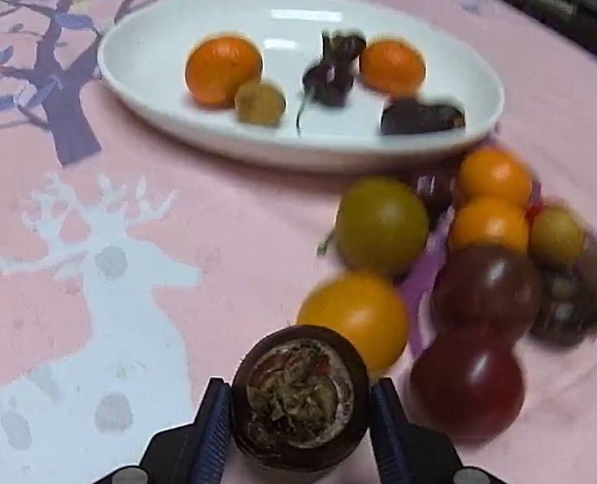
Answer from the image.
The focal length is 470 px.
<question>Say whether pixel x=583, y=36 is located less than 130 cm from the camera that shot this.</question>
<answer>Yes.</answer>
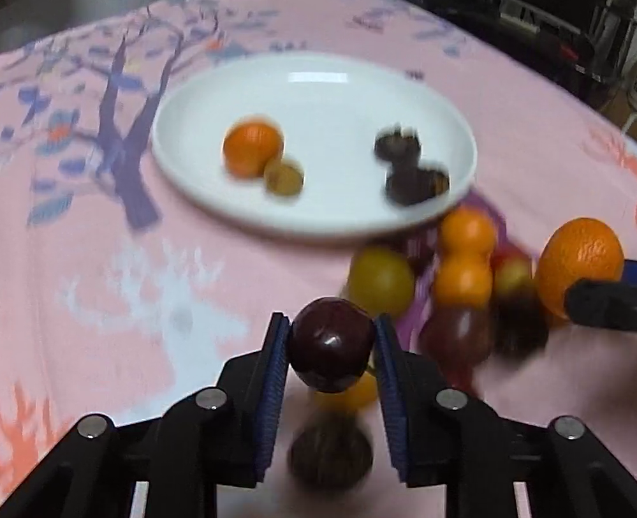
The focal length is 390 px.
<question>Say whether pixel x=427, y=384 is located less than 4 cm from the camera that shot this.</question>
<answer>No.</answer>
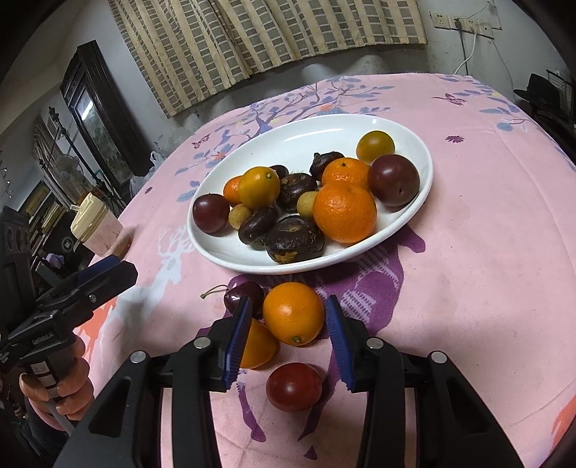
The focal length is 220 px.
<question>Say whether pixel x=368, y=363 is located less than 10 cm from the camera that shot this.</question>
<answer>Yes.</answer>
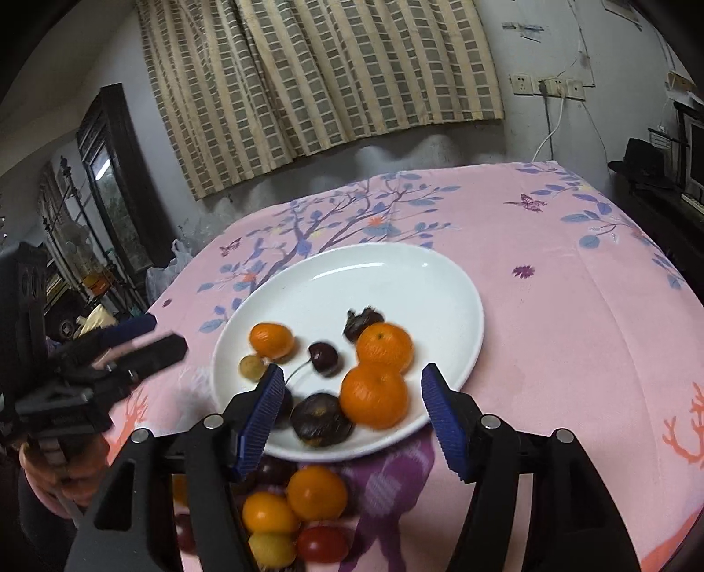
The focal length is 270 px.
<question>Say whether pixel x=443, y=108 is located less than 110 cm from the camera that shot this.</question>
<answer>Yes.</answer>
